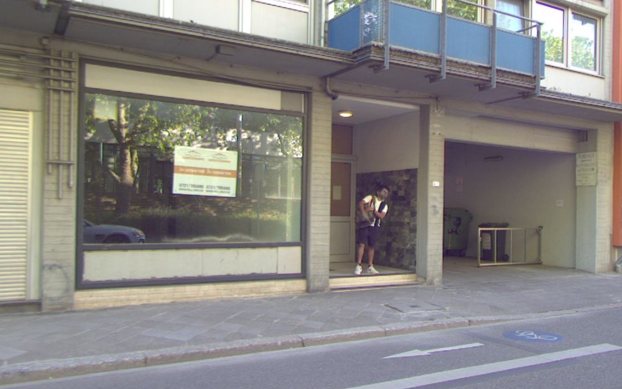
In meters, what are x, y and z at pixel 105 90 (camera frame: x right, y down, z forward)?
(-2.89, -1.40, 7.84)

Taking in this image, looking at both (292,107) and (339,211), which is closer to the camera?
(292,107)

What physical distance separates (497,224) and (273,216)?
7846 millimetres

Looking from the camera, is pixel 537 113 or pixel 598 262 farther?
pixel 598 262

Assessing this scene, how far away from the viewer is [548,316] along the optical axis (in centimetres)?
822

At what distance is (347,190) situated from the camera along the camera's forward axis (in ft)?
41.4

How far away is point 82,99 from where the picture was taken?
27.0 ft

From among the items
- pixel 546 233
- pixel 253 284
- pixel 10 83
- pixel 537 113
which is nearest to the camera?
pixel 10 83

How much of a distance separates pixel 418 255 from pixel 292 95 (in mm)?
3905

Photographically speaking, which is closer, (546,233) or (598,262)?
(598,262)

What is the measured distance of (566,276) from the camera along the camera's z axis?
11961mm

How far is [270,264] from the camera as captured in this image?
29.6 ft

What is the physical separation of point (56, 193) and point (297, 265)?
3875 millimetres

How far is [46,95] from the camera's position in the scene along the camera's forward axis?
7374mm

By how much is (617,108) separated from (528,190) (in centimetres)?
343

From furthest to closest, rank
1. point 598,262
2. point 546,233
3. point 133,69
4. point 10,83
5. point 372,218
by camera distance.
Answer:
point 546,233, point 598,262, point 372,218, point 133,69, point 10,83

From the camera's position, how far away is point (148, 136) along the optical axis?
1324 cm

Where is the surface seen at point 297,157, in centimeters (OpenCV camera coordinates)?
(-23, -62, 962)

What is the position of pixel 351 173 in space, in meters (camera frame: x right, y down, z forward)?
(0.93, -0.47, 12.61)

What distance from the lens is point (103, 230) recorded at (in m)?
21.0

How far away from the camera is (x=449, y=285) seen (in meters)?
10.3

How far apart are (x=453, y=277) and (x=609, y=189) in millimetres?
5375

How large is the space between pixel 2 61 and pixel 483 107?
8521mm
